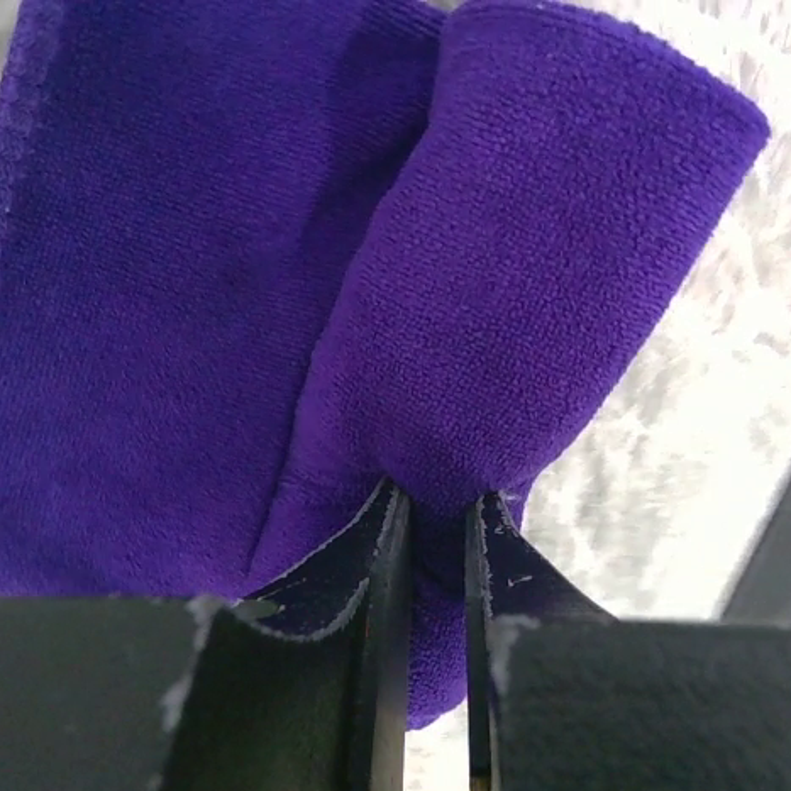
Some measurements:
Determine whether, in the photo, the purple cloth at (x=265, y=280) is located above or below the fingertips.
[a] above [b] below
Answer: a
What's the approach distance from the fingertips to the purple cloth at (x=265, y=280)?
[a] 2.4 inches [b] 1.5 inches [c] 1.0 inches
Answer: c
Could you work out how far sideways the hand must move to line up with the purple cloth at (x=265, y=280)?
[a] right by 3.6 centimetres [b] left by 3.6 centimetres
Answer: b
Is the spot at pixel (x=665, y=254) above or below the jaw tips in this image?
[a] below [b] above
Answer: b
